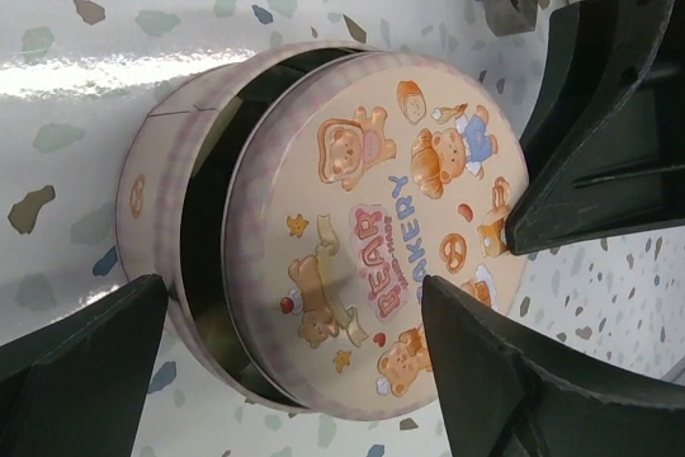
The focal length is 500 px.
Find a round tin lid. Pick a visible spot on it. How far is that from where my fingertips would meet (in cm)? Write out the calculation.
Where the fingertips would meet: at (291, 285), depth: about 14.8 cm
Round tin lid: at (382, 177), depth: about 16.2 cm
Ahead = object depth - fingertip depth = 16.2 - 14.8 = 1.4 cm
Right of the fingertips: about 2.9 cm
Down from the fingertips: about -3.3 cm
Straight-line distance = sqrt(ahead^2 + right^2 + down^2) = sqrt(1.4^2 + 2.9^2 + (-3.3)^2) = 4.6 cm
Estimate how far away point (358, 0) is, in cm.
25.2
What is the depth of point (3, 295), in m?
0.173
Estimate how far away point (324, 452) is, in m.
0.270
